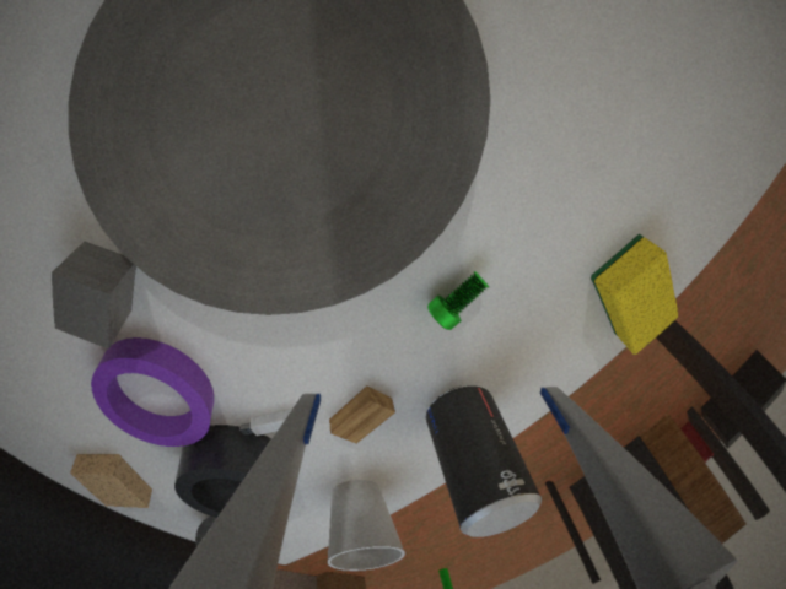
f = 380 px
Estimate the camera's range to the roll of tape located at (162,368). Report lengths in centimetres. Format: JSON -> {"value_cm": 23.1}
can u tell if the plug is left or right of gripper
Format: JSON -> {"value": "left"}
Compute the lateral displacement of the spot at pixel (477,396) from the center of the fingertips. Report lengths in centimetres. Format: JSON Positive means right. -> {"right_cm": 5.3}
